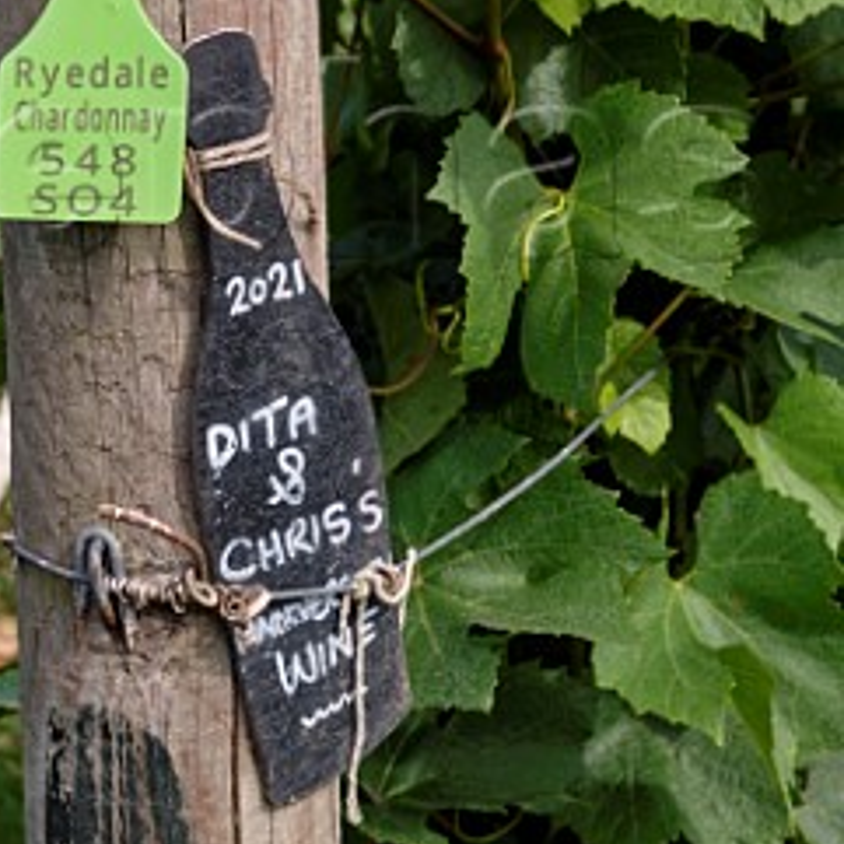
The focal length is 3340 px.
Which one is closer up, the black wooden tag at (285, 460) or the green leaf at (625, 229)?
black wooden tag

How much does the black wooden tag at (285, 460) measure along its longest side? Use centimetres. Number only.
22.6

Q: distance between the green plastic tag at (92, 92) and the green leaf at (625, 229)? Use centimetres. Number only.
28.2

